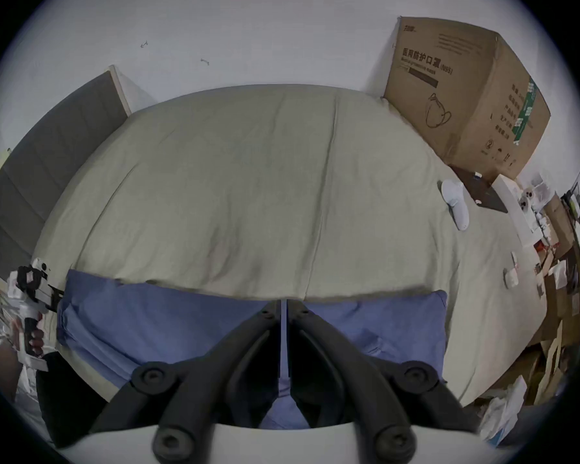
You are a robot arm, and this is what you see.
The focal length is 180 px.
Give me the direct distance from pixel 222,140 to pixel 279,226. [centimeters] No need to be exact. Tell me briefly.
It's about 29 cm.
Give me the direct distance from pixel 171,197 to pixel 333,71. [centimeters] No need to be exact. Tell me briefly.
It's about 91 cm.
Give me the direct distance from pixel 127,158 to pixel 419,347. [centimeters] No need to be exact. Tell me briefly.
It's about 81 cm.
